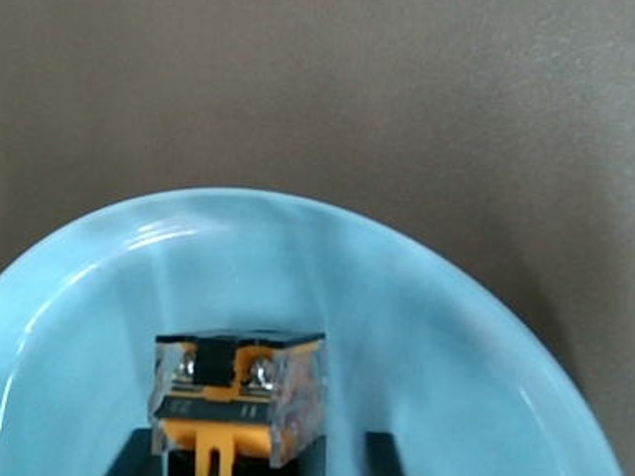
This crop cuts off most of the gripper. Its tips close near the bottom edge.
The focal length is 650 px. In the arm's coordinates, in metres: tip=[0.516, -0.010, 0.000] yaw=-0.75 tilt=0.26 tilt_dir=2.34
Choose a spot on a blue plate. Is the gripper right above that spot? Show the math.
Blue plate: at (40, 390)
Spot straight below the gripper: (266, 468)
Error right in the picture ≈ -0.064 m
Error up in the picture ≈ 0.017 m
Picture right, in the arm's axes = (cos(yaw), sin(yaw)) = (cos(-0.75), sin(-0.75)) = (0.732, -0.682)
Picture up, in the arm's axes = (-sin(yaw), cos(yaw)) = (0.682, 0.732)
Move = error right × picture right + error up × picture up = -0.064 × (0.732, -0.682) + 0.017 × (0.682, 0.732) = (-0.035, 0.056) m
Target = tip + move = (0.516, -0.010) + (-0.035, 0.056) = (0.481, 0.046) m
Length of the move = √((-0.035)² + 0.056²) = 0.066 m
Lined up (within 0.02 m)? 0.066 ≥ 0.02, so no
